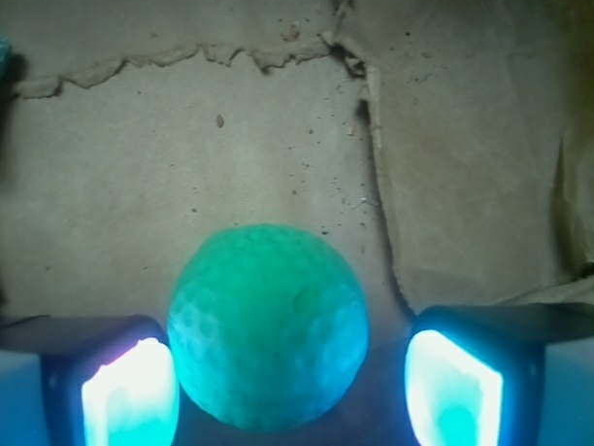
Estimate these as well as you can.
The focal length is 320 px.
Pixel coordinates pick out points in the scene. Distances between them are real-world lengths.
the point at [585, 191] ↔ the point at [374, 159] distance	6.3 cm
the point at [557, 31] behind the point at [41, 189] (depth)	2.0 cm
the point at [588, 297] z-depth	8.2 cm
